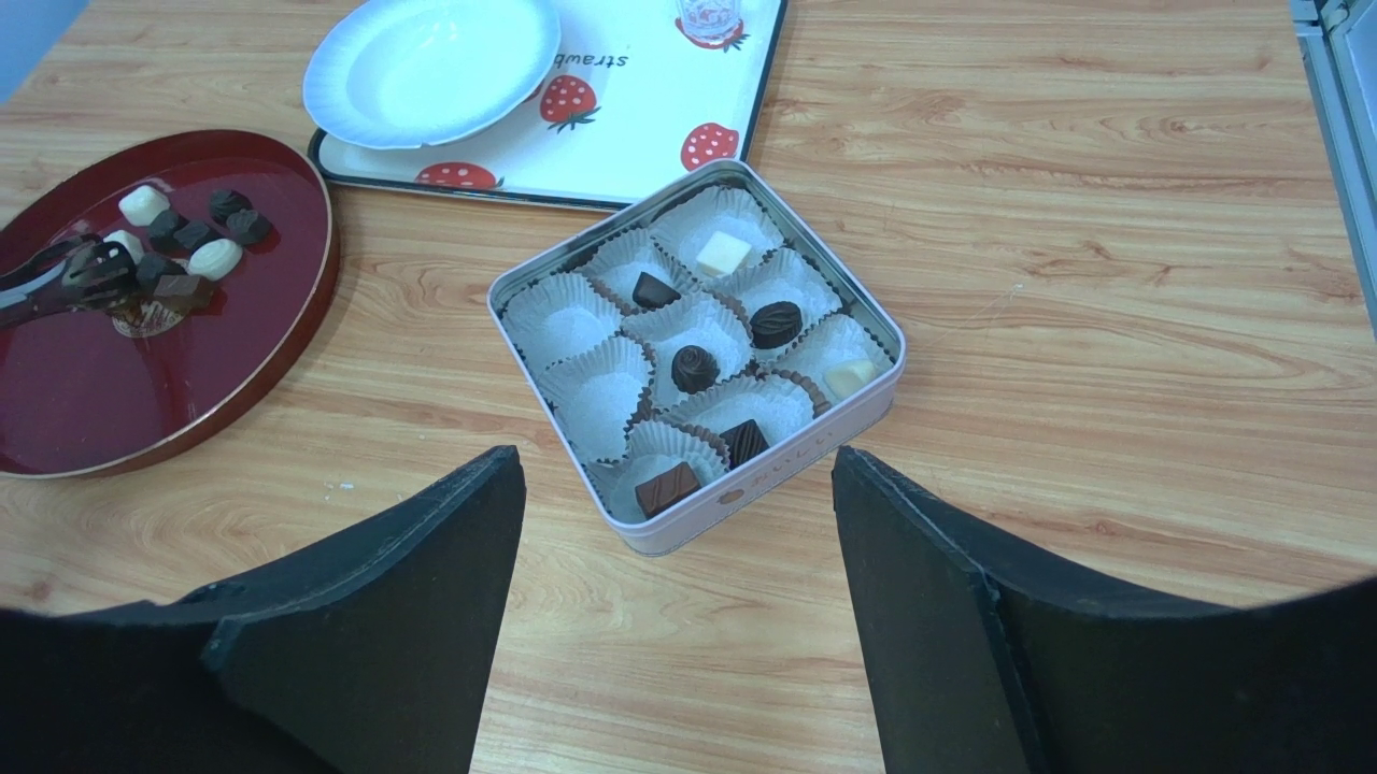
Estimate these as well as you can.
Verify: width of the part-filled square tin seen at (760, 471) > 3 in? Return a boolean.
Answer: true
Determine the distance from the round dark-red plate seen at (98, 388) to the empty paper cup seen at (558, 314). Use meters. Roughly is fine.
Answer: 0.34 m or so.
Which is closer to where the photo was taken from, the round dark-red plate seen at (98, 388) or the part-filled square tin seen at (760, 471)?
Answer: The nearer one is the part-filled square tin.
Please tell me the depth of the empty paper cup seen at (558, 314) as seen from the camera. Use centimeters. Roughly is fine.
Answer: That's 44 cm.
